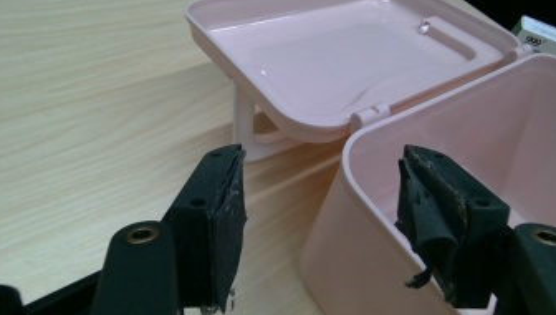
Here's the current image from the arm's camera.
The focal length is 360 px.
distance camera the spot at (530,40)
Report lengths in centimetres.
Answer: 35
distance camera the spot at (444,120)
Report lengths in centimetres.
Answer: 22
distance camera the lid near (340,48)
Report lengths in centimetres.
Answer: 28
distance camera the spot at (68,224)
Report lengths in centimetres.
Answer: 25
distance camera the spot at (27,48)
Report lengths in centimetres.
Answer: 35
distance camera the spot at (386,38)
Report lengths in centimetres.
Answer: 30
